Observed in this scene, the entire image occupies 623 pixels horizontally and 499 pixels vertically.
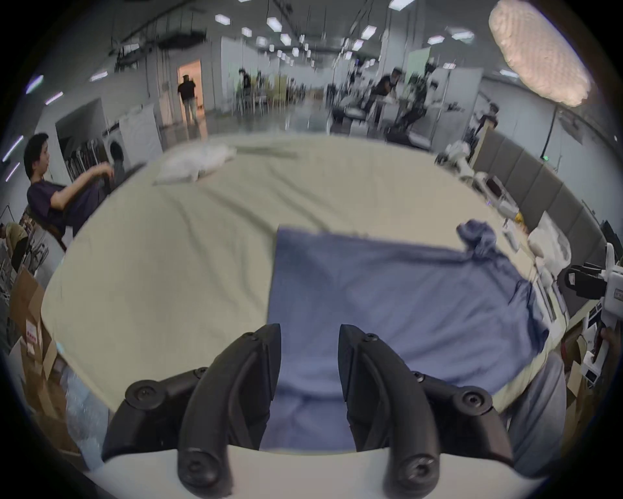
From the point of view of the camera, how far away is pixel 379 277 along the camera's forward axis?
278 millimetres

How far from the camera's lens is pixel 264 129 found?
2.869 metres

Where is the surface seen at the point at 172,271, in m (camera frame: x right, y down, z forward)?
(-0.241, 0.037, 0.256)

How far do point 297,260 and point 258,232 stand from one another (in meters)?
0.098

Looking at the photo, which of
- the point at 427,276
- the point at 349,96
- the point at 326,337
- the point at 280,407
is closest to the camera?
the point at 280,407

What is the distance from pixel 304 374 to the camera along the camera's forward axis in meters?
0.182

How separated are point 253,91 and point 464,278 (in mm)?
6503

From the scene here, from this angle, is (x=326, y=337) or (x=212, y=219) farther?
(x=212, y=219)

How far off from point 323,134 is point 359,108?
10.927 ft

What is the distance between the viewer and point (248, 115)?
3.844 metres

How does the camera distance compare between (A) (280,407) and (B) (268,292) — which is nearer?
(A) (280,407)

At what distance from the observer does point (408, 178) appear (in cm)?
55.0

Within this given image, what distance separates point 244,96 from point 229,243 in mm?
6364

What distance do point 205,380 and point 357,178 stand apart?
0.541 m

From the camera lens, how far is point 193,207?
0.369 meters

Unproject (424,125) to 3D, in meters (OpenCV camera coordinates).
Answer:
(2.292, -2.534, 2.729)

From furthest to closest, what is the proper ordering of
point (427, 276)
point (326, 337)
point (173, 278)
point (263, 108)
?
point (263, 108)
point (427, 276)
point (173, 278)
point (326, 337)

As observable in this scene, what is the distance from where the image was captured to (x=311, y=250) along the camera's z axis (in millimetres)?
300

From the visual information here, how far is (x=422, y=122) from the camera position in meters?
2.749

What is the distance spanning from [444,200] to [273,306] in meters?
0.595

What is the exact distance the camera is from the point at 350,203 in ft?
1.328

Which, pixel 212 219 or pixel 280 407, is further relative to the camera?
pixel 212 219

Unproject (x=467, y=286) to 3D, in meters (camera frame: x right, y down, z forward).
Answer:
(0.307, 0.072, 0.272)
